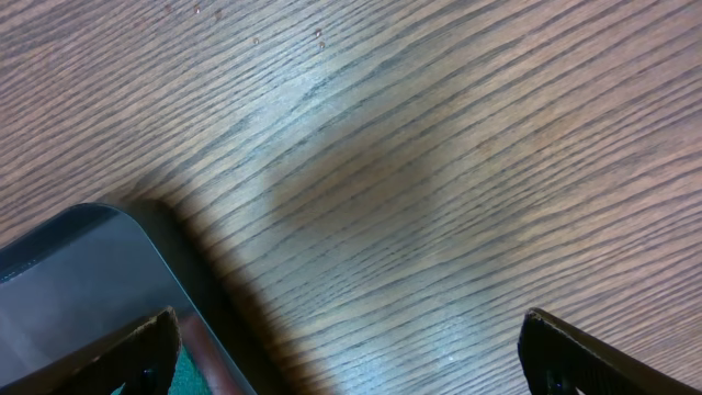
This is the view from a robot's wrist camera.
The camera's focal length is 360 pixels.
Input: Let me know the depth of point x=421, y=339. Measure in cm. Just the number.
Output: 21.7
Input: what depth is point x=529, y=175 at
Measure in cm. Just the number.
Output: 19.7
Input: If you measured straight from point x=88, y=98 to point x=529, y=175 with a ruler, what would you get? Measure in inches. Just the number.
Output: 9.5
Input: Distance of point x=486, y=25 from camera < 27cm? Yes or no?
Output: yes
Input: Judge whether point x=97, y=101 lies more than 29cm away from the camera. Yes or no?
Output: no
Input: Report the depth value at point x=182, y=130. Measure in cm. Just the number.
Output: 19.1
